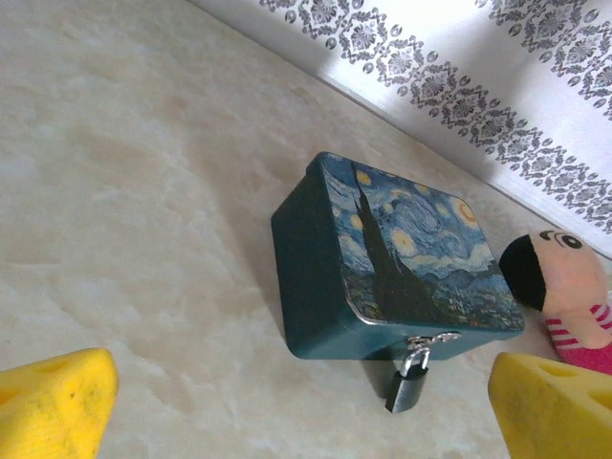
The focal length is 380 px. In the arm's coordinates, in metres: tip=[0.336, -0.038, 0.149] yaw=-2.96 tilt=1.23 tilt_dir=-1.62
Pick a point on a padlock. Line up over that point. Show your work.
Padlock: at (406, 390)
Spot straight below the gripper: (149, 454)
Gap right in the image ≈ 0.156 m
Gap up in the image ≈ 0.051 m
Image right, in the arm's axes = (cos(yaw), sin(yaw)) = (cos(-2.96), sin(-2.96)) = (-0.984, -0.181)
Image up, in the arm's axes = (-sin(yaw), cos(yaw)) = (0.181, -0.984)
Move = gap right × image right + gap up × image up = 0.156 × (-0.984, -0.181) + 0.051 × (0.181, -0.984) = (-0.144, -0.078) m
New position = tip + move = (0.336, -0.038) + (-0.144, -0.078) = (0.192, -0.116) m
Length of the move = √((-0.144)² + (-0.078)²) = 0.164 m
Lined up before the move (within 0.02 m)? 0.164 ≥ 0.02, so no
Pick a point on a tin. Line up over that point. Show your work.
Tin: at (402, 259)
Spot straight below the gripper: (149, 454)
Gap right in the image ≈ 0.112 m
Gap up in the image ≈ 0.114 m
Image right, in the arm's axes = (cos(yaw), sin(yaw)) = (cos(-2.96), sin(-2.96)) = (-0.984, -0.181)
Image up, in the arm's axes = (-sin(yaw), cos(yaw)) = (0.181, -0.984)
Move = gap right × image right + gap up × image up = 0.112 × (-0.984, -0.181) + 0.114 × (0.181, -0.984) = (-0.090, -0.132) m
New position = tip + move = (0.336, -0.038) + (-0.090, -0.132) = (0.246, -0.170) m
Length of the move = √((-0.090)² + (-0.132)²) = 0.160 m
Lined up before the move (within 0.02 m)? 0.160 ≥ 0.02, so no
